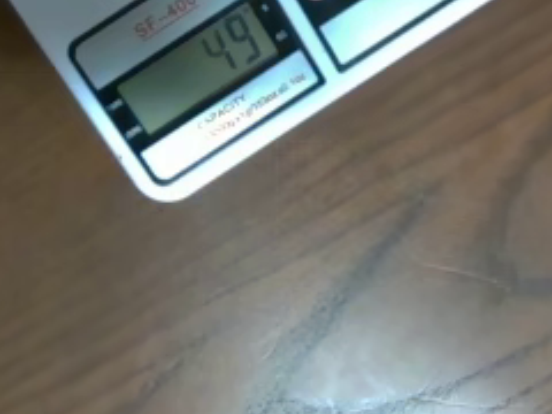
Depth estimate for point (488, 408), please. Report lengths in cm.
approx. 28.2 cm
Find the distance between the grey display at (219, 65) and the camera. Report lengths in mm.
approx. 253 mm
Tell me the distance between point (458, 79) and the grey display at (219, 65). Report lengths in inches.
approx. 3.5 in
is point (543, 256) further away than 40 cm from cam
no
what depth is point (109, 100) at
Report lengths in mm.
approx. 249 mm
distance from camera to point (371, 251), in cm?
approx. 27.7 cm
